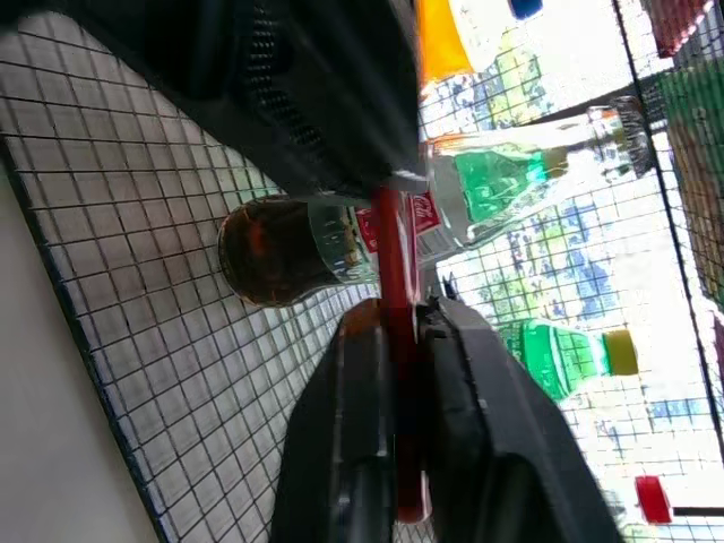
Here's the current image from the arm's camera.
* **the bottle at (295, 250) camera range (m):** 0.192
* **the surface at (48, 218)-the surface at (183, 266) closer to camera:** surface at (48, 218)
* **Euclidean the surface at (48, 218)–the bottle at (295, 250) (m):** 0.089
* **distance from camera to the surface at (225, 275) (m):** 0.207
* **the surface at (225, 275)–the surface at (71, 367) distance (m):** 0.078
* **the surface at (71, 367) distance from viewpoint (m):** 0.141
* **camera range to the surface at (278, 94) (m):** 0.061
